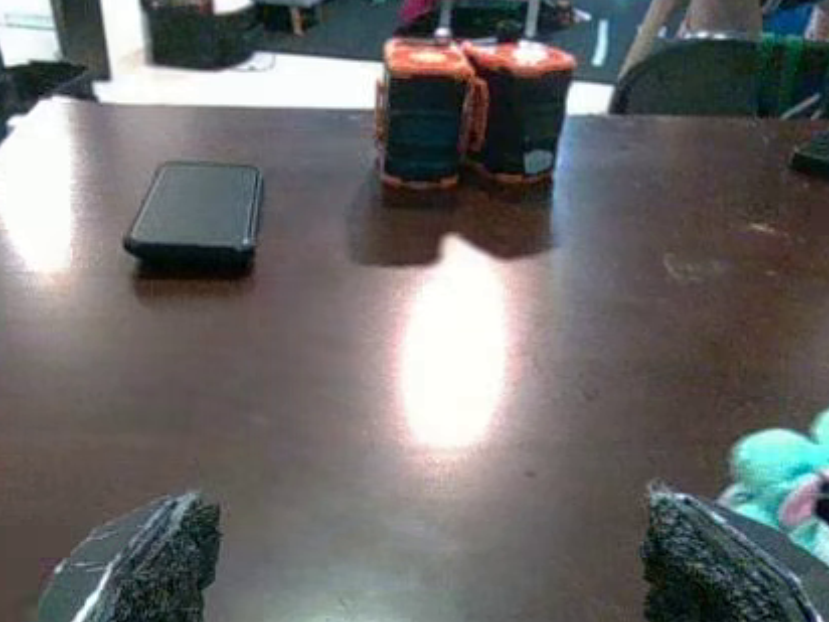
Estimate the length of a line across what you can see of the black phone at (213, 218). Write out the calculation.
True size ≈ 7.2 cm
Edges: (140, 212), (258, 222)
Size in the image = √((258 - 140)² + (222 - 212)²) = 118 px
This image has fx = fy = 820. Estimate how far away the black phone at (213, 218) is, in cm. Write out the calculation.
Distance = focal length × true size / size in the image = 820 × 7.2 / 118 = 50.0 cm
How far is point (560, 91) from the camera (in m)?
0.57
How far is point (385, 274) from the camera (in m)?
0.47
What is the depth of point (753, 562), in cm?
8.5
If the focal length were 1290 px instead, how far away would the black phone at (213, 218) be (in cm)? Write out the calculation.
Distance = focal length × true size / size in the image = 1290 × 7.2 / 118 = 78.7 cm
